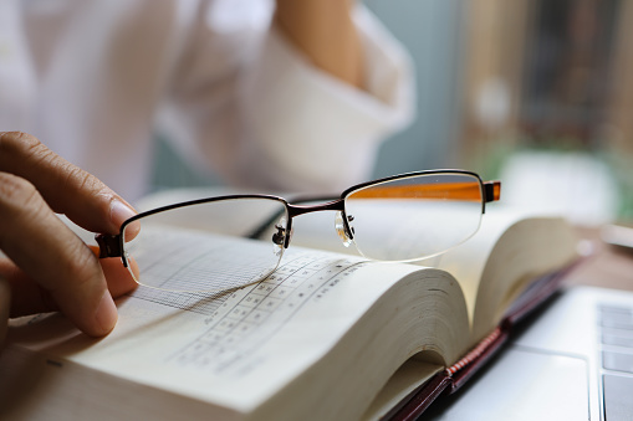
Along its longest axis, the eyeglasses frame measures 0.119 m.
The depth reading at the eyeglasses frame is 0.266 m.
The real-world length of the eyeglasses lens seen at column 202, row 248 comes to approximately 0.053 m.
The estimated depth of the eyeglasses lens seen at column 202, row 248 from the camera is 0.282 m.
